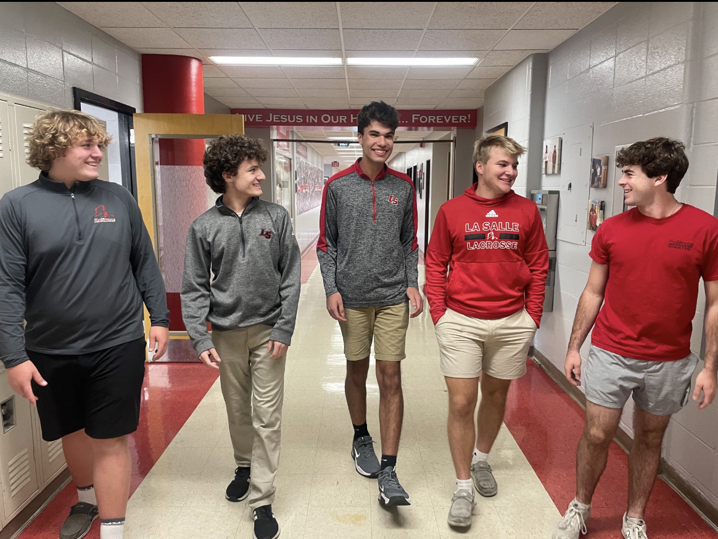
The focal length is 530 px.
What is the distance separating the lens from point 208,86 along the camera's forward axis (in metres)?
6.25

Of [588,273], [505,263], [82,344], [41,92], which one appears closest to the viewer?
[82,344]

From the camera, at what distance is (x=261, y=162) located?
2.16 meters

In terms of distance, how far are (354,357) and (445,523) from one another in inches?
31.5

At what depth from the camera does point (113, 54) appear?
13.4 ft

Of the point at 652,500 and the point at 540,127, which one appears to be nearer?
the point at 652,500

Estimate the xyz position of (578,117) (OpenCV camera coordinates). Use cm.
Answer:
(159, -110, 385)

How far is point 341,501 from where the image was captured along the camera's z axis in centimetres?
239

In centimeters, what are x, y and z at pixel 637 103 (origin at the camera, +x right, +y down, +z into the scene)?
(156, -93, 299)

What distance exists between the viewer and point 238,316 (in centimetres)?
207

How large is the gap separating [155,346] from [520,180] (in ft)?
12.9

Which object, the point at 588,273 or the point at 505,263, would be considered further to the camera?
the point at 588,273

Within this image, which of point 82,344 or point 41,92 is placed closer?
point 82,344

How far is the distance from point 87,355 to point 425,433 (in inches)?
75.3

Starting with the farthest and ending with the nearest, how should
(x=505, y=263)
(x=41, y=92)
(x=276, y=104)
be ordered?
(x=276, y=104) > (x=41, y=92) > (x=505, y=263)

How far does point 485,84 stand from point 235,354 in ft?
16.4

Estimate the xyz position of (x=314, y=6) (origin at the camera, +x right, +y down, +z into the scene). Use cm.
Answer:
(-29, -172, 349)

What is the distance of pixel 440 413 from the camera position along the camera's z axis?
3.35m

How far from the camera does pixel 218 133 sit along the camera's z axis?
4203 millimetres

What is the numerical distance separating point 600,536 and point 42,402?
87.0 inches

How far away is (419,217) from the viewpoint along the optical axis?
14.3m

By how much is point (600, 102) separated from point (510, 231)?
72.9 inches

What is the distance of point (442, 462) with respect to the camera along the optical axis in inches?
108
